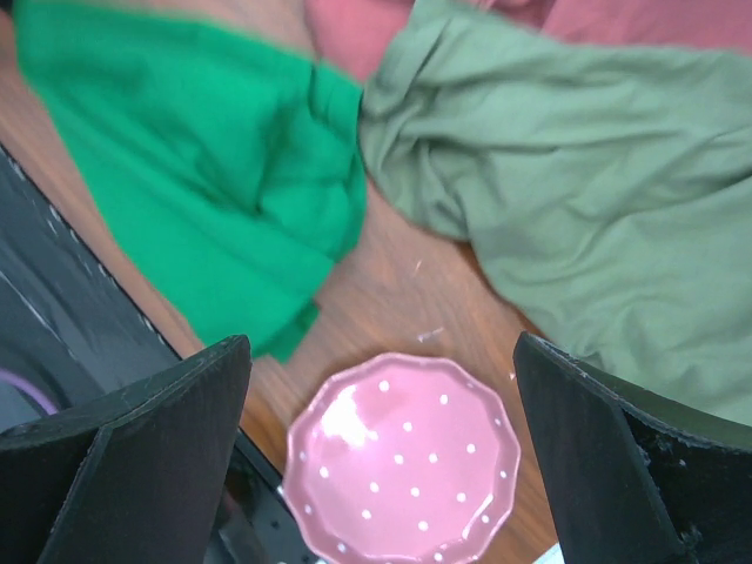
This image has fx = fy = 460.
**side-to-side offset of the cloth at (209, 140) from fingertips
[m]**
0.112 left

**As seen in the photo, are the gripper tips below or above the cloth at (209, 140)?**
below

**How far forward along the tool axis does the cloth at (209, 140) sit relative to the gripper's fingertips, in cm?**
18.2

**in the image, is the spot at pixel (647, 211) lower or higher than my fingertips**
higher

